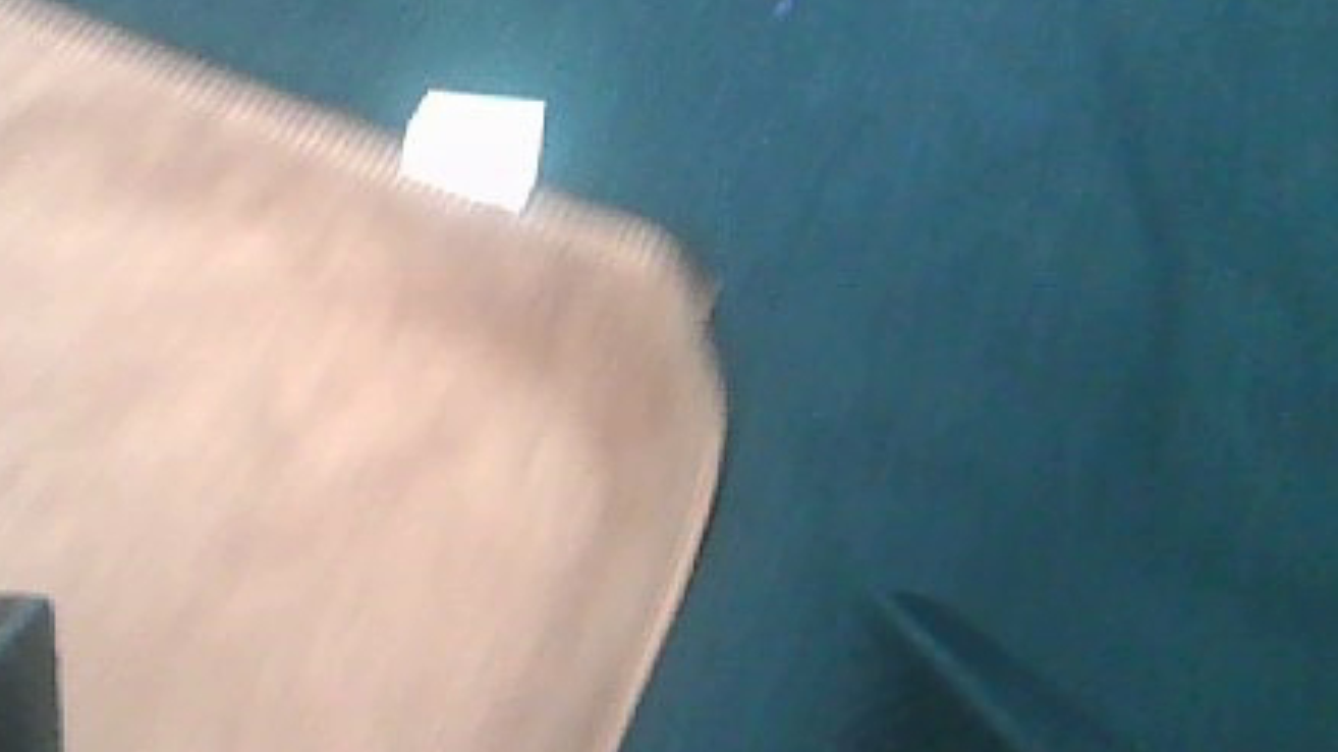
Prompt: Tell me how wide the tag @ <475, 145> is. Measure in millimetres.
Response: 29 millimetres.

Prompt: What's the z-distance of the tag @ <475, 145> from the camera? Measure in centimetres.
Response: 32.2 centimetres.

